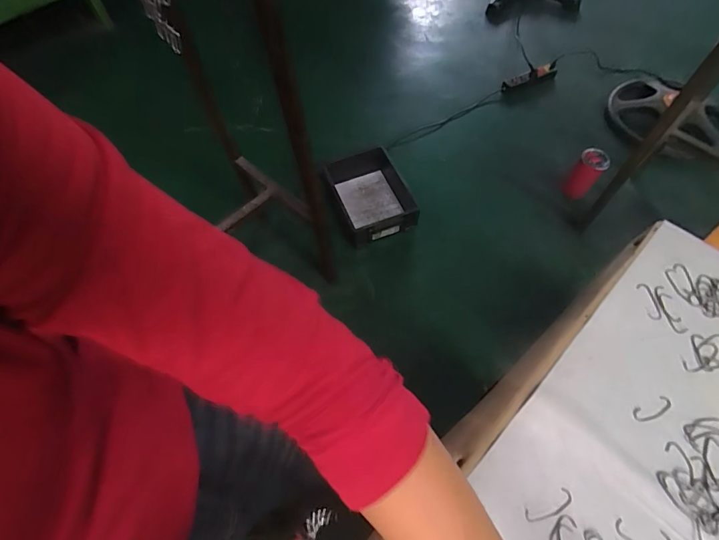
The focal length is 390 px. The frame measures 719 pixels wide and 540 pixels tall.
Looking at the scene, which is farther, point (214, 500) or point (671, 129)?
point (671, 129)

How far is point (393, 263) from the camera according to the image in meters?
1.455

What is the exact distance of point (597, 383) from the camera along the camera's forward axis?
0.351 m

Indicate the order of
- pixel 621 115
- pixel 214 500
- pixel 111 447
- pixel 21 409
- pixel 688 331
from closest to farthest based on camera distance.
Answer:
pixel 21 409, pixel 111 447, pixel 214 500, pixel 688 331, pixel 621 115

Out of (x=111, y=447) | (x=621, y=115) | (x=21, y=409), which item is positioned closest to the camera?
(x=21, y=409)

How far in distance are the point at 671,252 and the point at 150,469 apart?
0.543 metres

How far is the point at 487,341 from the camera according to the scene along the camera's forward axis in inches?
52.24

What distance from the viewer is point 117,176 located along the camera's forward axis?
6.20 inches

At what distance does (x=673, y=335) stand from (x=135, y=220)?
1.507ft

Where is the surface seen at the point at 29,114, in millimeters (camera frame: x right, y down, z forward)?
(-118, -56, 138)

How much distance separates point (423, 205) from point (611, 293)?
1156 mm

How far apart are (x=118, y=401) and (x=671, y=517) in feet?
1.405

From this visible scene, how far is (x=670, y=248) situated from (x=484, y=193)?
1.240 meters

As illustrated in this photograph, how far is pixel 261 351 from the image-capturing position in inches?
7.32

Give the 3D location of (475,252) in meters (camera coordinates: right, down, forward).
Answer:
(0.448, -0.066, 1.493)

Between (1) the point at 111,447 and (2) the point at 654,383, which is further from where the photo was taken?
(2) the point at 654,383

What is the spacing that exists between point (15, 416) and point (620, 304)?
0.469 meters

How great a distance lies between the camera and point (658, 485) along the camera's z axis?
1.025 ft

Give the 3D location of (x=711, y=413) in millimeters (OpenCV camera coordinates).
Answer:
(308, 125, 338)

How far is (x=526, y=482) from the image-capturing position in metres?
0.316

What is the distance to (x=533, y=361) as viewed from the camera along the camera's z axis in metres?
0.380

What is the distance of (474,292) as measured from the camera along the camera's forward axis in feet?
4.661

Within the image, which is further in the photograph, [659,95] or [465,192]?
[659,95]
